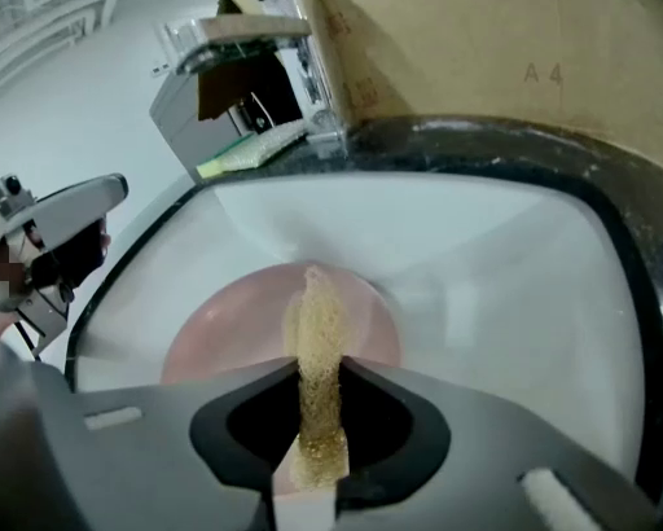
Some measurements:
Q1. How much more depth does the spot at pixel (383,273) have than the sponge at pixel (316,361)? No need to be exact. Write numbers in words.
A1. Twelve centimetres.

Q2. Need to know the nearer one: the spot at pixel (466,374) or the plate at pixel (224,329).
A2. The spot at pixel (466,374).

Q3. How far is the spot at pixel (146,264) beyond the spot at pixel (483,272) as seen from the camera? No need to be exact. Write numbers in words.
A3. Nine centimetres.

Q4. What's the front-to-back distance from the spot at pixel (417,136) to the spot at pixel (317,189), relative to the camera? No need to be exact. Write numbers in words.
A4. Five centimetres.

